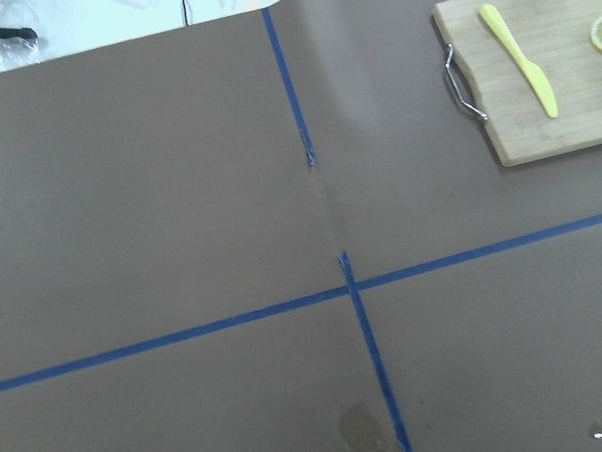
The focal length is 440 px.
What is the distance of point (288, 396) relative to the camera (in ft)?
1.446

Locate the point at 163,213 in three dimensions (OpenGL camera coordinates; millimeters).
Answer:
(-161, 18, -511)

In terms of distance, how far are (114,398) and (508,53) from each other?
601mm

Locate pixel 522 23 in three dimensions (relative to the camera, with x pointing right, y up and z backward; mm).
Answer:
(280, 260, -553)

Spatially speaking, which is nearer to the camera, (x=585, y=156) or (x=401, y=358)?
(x=401, y=358)

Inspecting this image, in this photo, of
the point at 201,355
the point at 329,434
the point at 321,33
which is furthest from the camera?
the point at 321,33

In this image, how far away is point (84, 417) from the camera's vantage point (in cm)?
44.4

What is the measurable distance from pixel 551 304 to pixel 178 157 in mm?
451

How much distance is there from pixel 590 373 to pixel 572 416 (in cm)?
4.7

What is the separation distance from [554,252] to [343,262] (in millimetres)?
229

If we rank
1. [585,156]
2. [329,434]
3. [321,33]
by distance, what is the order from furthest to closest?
[321,33]
[585,156]
[329,434]

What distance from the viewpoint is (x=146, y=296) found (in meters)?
0.480

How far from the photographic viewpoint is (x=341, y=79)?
0.557 metres

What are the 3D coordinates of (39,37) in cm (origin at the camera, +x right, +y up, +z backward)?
(-43.9, 32.0, -72.7)

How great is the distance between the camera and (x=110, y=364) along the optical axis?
458 millimetres

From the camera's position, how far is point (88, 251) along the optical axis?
49.9 cm

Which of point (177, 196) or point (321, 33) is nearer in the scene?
point (177, 196)

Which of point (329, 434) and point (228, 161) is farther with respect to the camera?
point (228, 161)

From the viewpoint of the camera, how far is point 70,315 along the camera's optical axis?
1.564 feet

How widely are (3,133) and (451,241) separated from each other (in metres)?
0.566

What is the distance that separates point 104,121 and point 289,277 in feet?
1.021

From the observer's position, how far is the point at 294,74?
56.3 cm

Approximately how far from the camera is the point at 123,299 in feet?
1.574
